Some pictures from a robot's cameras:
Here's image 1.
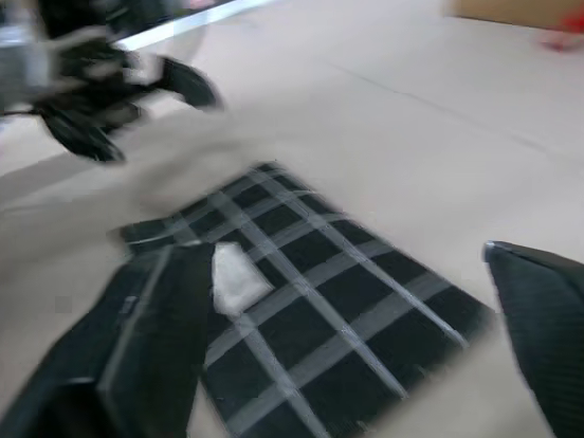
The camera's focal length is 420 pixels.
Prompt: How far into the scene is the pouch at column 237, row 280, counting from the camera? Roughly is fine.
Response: It's 0.25 meters away.

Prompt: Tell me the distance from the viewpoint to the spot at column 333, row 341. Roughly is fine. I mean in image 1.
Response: Maybe 0.20 meters.

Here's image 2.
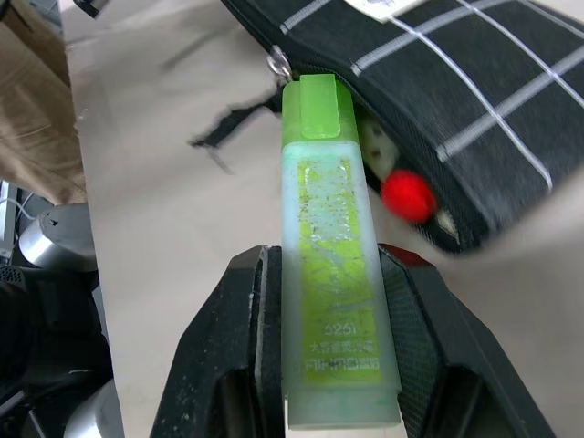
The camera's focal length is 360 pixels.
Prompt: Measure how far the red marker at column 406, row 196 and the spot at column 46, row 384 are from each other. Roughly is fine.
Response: Approximately 0.34 meters.

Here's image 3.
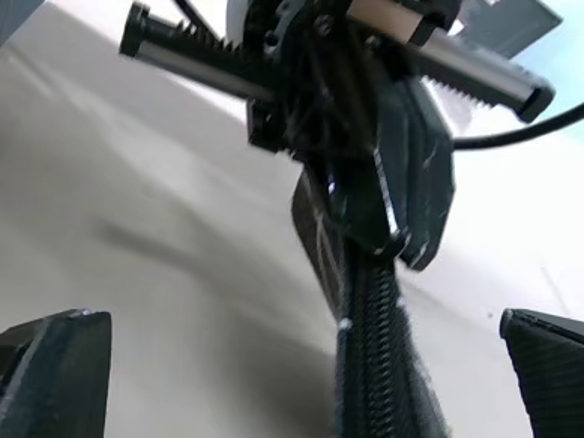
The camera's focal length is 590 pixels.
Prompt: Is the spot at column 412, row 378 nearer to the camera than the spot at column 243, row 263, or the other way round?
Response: It looks like the spot at column 412, row 378 is nearer.

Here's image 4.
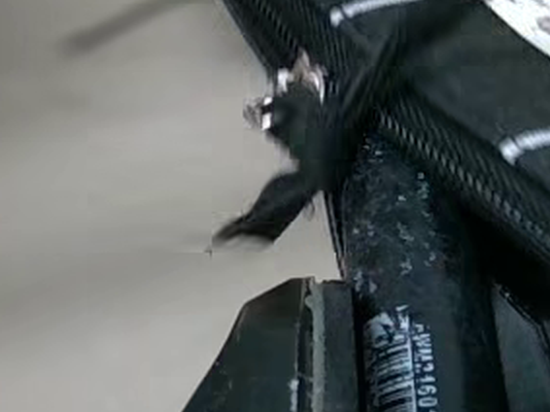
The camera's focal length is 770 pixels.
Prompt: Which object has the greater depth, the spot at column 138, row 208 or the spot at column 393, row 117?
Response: The spot at column 138, row 208 is farther.

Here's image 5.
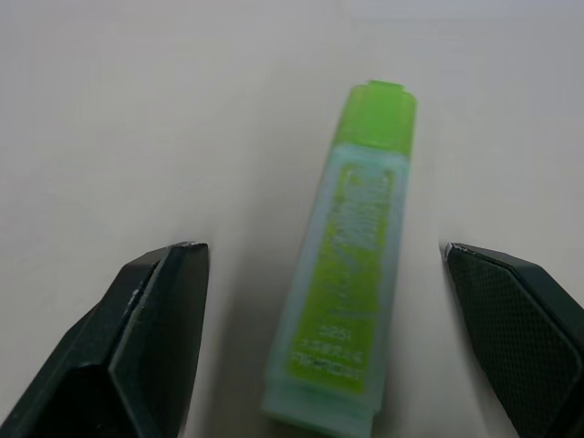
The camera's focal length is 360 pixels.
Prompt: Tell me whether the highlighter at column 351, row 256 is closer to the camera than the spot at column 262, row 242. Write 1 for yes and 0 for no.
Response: 1

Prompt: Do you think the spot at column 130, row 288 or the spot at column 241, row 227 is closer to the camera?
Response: the spot at column 130, row 288

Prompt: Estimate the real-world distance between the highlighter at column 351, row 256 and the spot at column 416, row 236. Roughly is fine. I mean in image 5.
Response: About 0.03 meters apart.

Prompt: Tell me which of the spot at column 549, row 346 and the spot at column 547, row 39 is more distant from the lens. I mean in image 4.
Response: The spot at column 547, row 39 lies farther out.

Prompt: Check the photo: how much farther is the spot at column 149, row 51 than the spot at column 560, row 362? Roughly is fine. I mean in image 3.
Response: 0.06 meters.

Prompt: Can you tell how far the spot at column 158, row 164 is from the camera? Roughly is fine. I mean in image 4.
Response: Somewhere near 0.22 meters.

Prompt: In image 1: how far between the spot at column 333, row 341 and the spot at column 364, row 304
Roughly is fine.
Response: About 0.03 meters apart.

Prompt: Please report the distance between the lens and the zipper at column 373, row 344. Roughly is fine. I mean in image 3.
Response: Its depth is about 0.10 meters.

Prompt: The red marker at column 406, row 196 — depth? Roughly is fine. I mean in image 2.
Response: Roughly 0.12 meters.

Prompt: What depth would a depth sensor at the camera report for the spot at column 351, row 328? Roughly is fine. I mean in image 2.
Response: Maybe 0.08 meters.

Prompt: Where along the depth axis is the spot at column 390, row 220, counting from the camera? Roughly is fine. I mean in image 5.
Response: Around 0.09 meters.

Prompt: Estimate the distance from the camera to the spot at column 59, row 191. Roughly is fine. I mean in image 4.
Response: 0.22 meters, roughly.

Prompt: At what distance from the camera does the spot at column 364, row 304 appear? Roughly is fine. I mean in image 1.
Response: The spot at column 364, row 304 sits about 0.21 meters away.

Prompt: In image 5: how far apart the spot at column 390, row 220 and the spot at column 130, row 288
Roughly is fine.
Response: Around 0.06 meters.

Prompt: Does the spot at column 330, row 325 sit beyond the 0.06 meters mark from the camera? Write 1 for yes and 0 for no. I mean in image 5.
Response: 1

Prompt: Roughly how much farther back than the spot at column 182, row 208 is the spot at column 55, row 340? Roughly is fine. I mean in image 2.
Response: Around 0.12 meters, I think.

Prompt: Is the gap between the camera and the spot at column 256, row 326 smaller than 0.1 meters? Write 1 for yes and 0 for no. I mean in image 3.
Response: 0

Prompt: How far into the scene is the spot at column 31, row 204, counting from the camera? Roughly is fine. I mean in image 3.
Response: Approximately 0.21 meters.

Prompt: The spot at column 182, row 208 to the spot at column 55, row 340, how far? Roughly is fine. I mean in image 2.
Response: Straight line: 0.22 meters.

